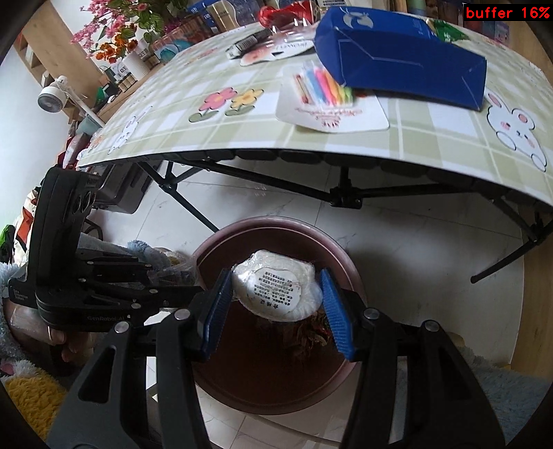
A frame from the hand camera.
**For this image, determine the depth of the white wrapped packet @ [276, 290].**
It's roughly 10.8 centimetres from the lens.

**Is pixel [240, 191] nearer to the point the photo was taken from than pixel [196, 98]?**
Nope.

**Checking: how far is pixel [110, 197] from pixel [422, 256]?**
It's about 129.3 centimetres.

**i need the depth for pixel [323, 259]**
Approximately 28.1 centimetres.

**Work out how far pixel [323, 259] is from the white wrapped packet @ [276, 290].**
Just about 18.6 centimetres.

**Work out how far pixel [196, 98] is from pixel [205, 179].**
I'd say 72.0 centimetres.

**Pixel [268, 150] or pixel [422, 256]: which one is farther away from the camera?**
Pixel [422, 256], it's more distant.

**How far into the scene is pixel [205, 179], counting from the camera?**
I'd estimate 88.6 centimetres.

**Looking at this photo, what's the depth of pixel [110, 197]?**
Around 81.6 centimetres.

